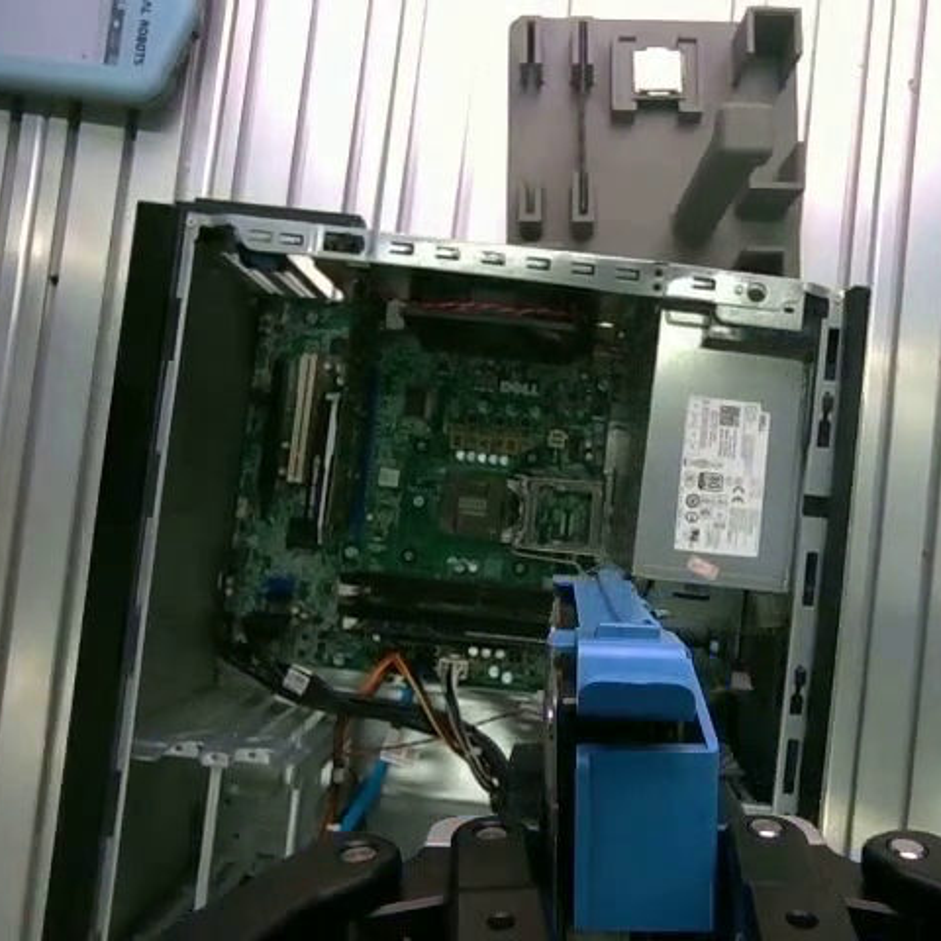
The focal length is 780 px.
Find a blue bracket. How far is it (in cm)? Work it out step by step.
Position in the image: (643, 802)
Edge pixels: (578, 756), (716, 745)
Span in the image = sqrt((716 - 578)^2 + (756 - 745)^2) = 138 px
True span: about 2.2 cm
Depth = focal length * true span / span in the image = 780 * 2.2 / 138 = 12.4 cm
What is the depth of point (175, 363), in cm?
37.4
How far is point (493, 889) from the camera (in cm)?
9.8
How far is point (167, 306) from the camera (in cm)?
37.2
